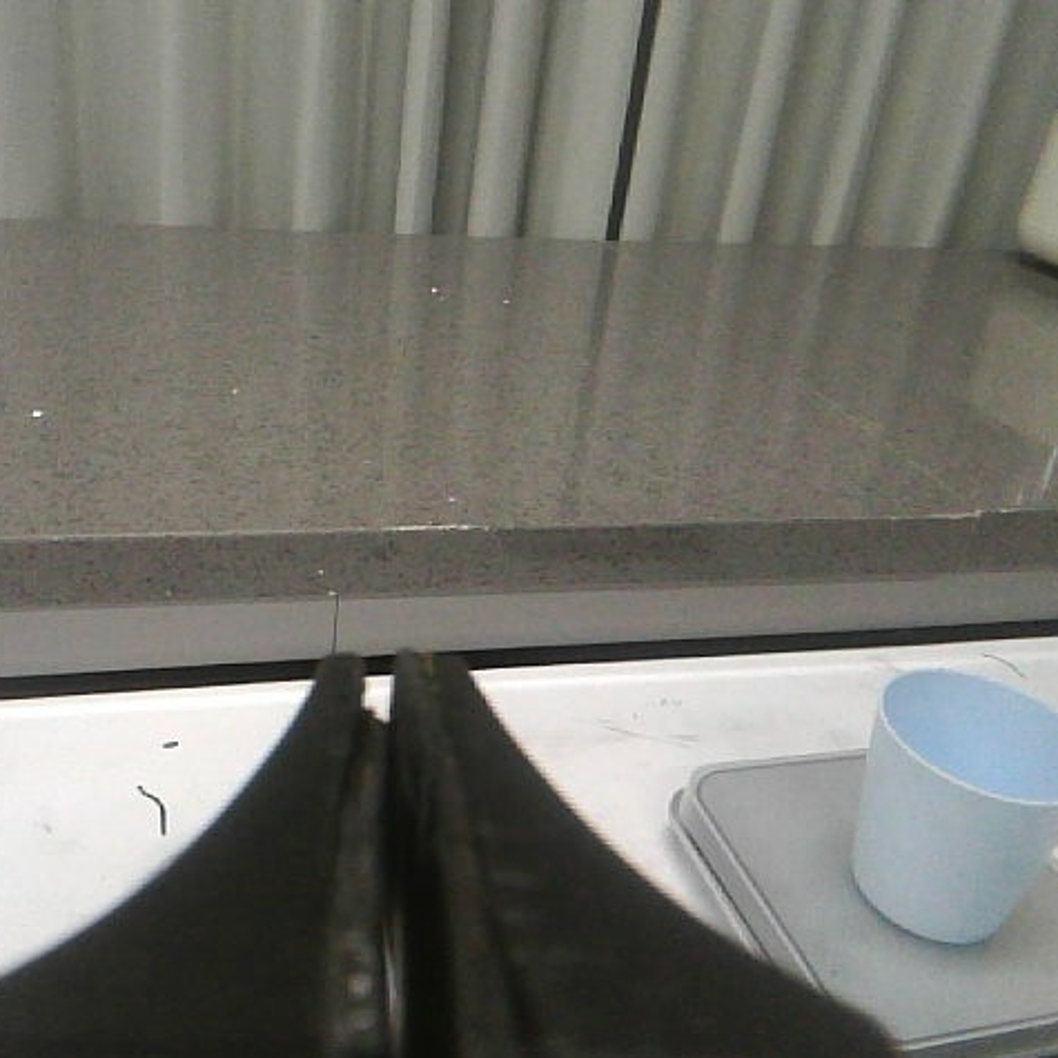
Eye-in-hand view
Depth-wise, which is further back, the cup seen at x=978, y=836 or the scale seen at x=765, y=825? The scale
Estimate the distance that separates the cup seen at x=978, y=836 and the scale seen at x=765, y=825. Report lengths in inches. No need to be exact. Approximately 4 in
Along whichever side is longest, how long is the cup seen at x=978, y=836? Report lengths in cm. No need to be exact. Approximately 10 cm
